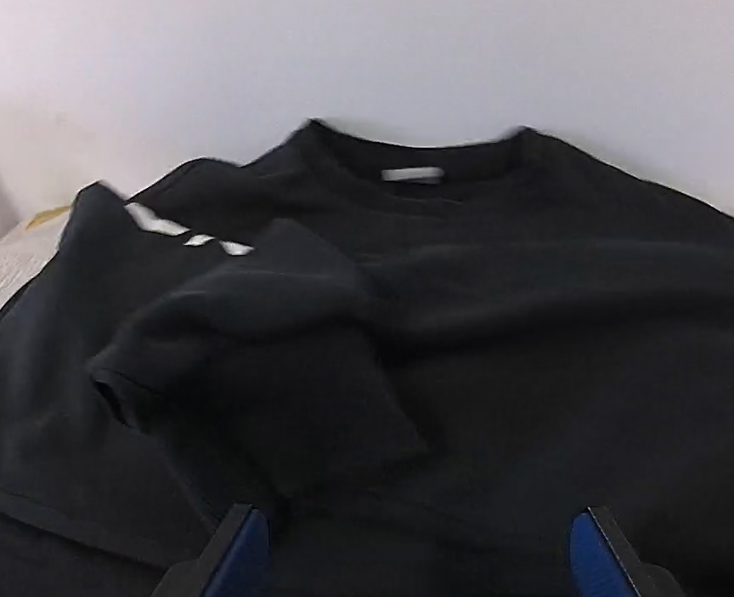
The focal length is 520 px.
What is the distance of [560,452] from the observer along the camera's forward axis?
17.9cm

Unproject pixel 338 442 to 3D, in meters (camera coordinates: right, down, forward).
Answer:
(-0.011, 0.054, 0.192)

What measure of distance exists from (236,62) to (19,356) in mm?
273

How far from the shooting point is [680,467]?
164mm

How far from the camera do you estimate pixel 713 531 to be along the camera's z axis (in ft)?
0.459

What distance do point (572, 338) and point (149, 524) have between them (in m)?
0.197

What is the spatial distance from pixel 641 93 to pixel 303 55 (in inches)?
9.97

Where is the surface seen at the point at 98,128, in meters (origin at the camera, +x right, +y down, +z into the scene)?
(-0.262, -0.173, 0.447)

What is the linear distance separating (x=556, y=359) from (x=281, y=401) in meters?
0.119

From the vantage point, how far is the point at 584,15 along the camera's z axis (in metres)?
0.308

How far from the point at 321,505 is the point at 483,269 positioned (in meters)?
0.155

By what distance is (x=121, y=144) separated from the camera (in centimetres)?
45.4

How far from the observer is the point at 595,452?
177 millimetres

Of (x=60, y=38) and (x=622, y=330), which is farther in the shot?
(x=60, y=38)

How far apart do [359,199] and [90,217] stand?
0.615ft

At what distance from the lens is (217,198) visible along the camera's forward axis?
1.190 ft

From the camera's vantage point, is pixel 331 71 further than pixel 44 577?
Yes

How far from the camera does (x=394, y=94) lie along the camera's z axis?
14.93 inches

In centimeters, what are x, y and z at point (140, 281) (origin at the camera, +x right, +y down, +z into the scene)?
(-13.7, -1.4, 29.7)

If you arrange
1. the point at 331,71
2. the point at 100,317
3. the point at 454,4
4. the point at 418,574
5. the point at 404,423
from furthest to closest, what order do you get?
1. the point at 331,71
2. the point at 454,4
3. the point at 100,317
4. the point at 404,423
5. the point at 418,574

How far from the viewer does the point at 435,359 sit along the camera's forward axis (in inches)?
8.91

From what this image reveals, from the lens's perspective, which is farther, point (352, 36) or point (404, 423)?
point (352, 36)

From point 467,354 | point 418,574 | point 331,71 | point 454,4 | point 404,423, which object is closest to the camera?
point 418,574
